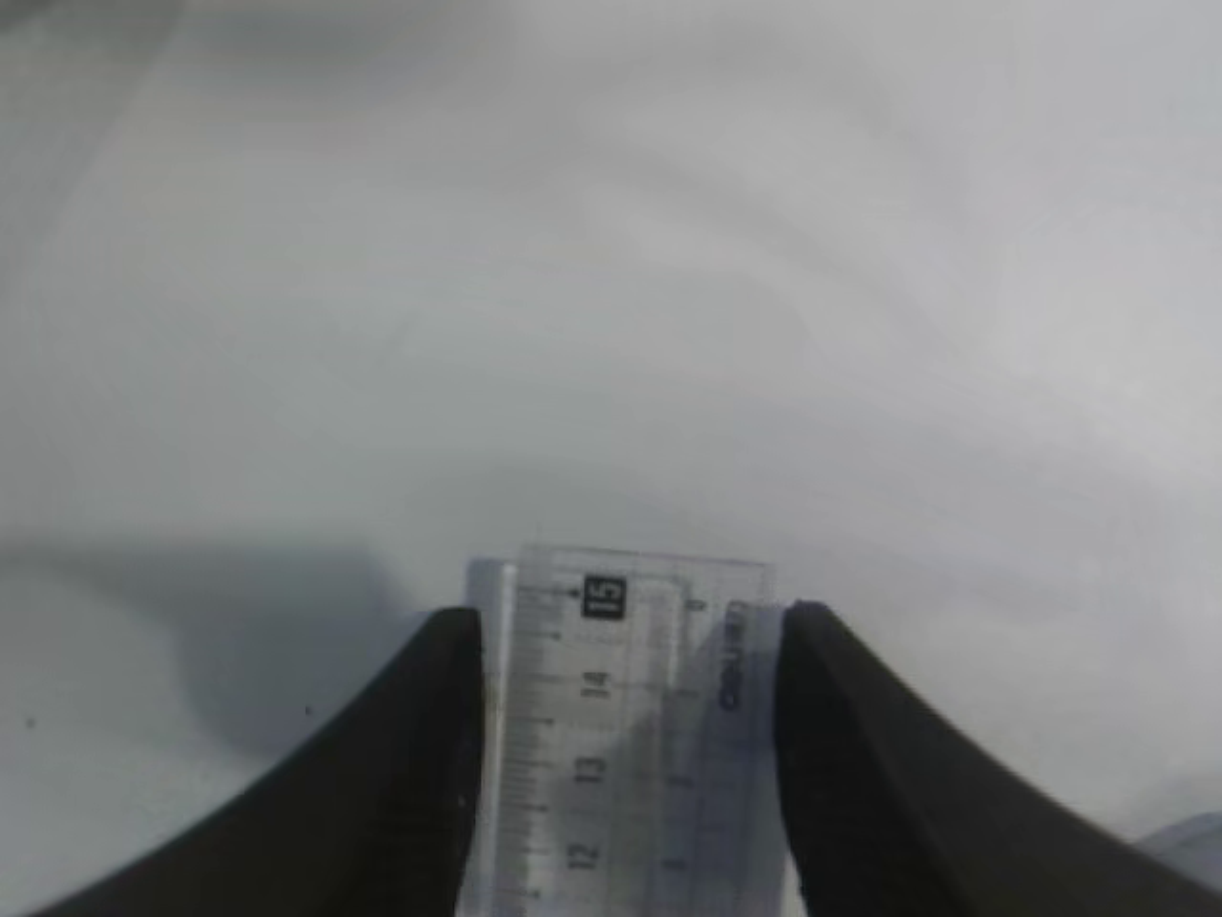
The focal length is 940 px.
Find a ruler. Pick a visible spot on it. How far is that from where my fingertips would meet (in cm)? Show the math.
Where the fingertips would meet: pixel (630, 675), depth ≈ 12.0 cm
Ruler: pixel (631, 801), depth ≈ 10.9 cm
Ahead = object depth - fingertip depth = 10.9 - 12.0 = -1.1 cm
Right of the fingertips ≈ 0.0 cm
Down from the fingertips ≈ 1.2 cm
Straight-line distance = sqrt(ahead^2 + right^2 + down^2) = sqrt((-1.1)^2 + 0.0^2 + 1.2^2) = 1.6 cm
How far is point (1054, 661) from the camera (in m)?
0.119
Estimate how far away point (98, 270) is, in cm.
13.3
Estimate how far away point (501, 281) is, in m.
0.128
